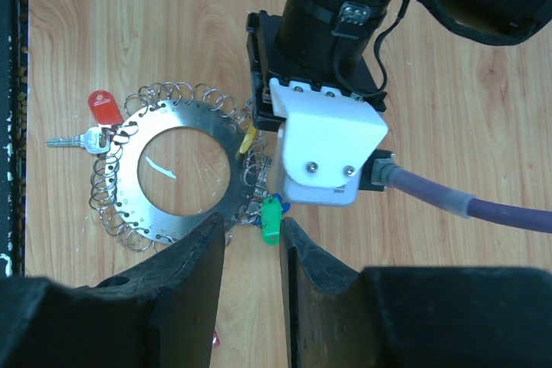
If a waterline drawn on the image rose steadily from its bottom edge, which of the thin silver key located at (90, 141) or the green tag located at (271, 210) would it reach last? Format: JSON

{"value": "the thin silver key"}

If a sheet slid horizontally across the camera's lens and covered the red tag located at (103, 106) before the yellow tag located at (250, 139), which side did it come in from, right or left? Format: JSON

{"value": "left"}

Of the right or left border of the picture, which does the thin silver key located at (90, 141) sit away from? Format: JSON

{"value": "right"}

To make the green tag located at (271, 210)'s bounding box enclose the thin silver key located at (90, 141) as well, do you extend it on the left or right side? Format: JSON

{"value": "left"}

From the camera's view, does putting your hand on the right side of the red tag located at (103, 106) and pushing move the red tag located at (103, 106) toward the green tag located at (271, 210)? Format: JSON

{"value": "no"}

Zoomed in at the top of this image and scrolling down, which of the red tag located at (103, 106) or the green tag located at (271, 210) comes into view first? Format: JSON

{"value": "the red tag"}

